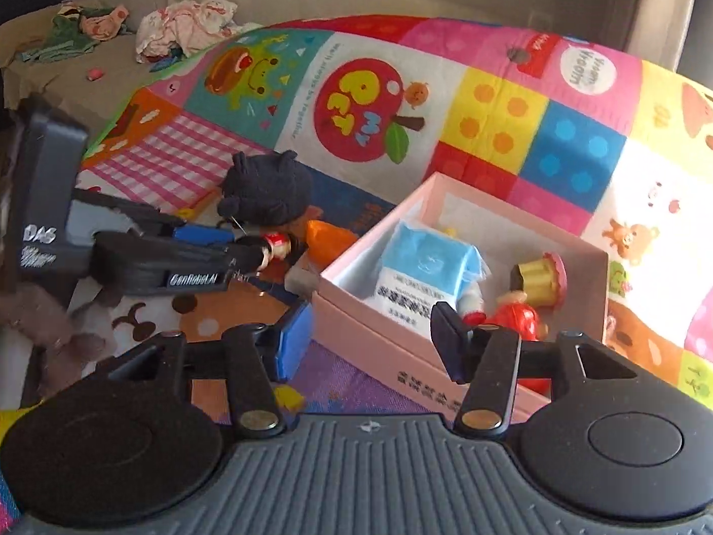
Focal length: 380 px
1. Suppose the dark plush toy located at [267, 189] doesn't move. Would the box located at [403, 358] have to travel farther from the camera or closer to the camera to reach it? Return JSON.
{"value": "farther"}
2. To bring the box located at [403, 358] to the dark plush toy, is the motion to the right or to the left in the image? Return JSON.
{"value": "left"}
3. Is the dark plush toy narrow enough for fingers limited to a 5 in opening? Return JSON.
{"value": true}
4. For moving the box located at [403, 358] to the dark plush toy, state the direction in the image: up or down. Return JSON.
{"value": "up"}
